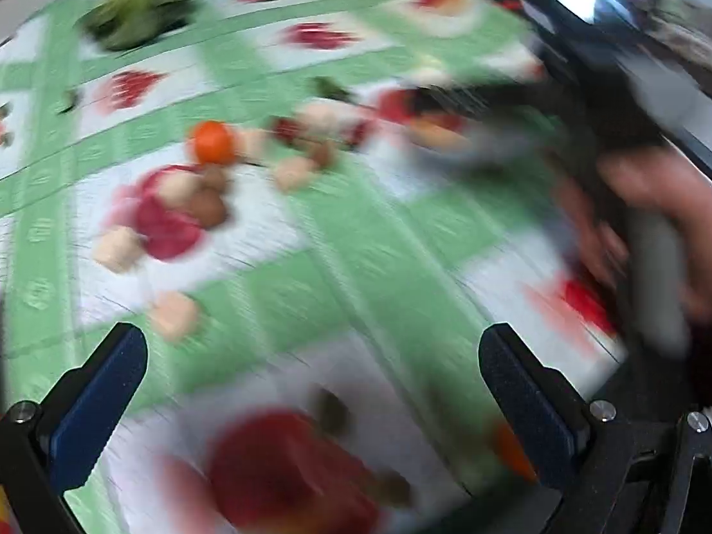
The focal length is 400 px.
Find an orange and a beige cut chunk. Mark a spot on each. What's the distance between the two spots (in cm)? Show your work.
Orange: pixel (212, 143), depth ≈ 24.8 cm
Beige cut chunk: pixel (119, 250), depth ≈ 20.4 cm
Difference across the image ≈ 7.9 cm
Depth difference = 24.8 - 20.4 = 4.4 cm
Total distance = sqrt(difference across the image^2 + depth difference^2) = sqrt(7.9^2 + 4.4^2) = 9.0 cm
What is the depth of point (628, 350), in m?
0.159
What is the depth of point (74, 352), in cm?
17.6
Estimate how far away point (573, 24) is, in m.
0.124
